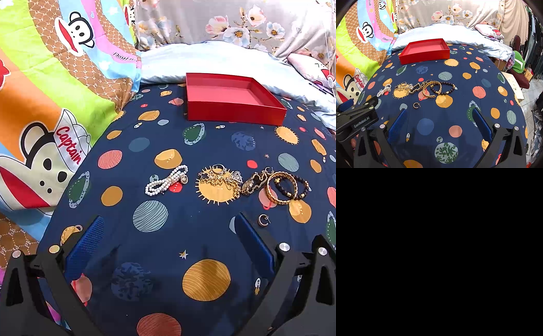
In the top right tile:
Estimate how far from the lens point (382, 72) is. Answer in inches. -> 13.2 inches
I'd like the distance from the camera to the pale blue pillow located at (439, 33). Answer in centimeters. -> 66.9 centimeters
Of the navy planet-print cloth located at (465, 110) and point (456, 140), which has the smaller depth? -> point (456, 140)
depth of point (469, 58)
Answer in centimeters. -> 37.4 centimeters
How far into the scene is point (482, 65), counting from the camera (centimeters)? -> 33.8 centimeters
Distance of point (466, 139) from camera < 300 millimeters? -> yes
